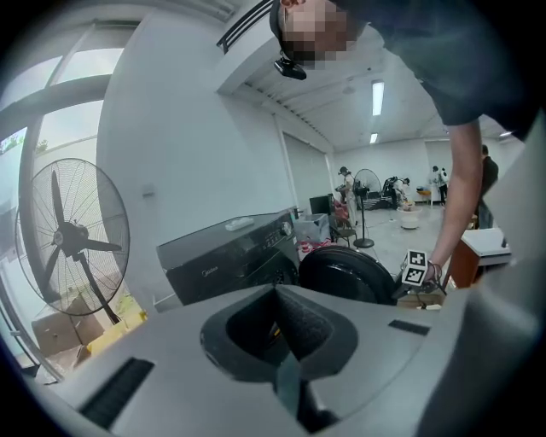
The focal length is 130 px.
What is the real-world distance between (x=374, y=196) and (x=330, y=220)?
4.191 metres

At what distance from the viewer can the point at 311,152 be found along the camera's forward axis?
3.708m

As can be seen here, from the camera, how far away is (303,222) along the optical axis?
6.189ft

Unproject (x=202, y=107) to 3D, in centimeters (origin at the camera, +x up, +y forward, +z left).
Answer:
(124.8, 105.3, 77.1)

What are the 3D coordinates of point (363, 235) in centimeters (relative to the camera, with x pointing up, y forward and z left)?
(-34.3, 241.7, -197.3)

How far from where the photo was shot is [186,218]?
986 millimetres

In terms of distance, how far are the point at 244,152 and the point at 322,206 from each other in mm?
1881

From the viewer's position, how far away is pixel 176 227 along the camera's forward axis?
0.916 metres

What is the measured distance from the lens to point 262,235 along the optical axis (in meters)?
0.525

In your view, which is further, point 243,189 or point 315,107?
point 315,107

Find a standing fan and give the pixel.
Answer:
[72, 235]

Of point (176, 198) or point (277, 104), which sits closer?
point (176, 198)

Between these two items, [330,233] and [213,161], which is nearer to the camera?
[213,161]

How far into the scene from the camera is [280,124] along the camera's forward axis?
2.196m

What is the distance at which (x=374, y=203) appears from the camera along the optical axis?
14.672 feet

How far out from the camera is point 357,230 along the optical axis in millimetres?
3135

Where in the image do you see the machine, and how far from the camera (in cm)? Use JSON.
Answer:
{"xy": [230, 256], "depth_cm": 40.4}

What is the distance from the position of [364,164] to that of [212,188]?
592.4cm

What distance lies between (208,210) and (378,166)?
621.4 cm
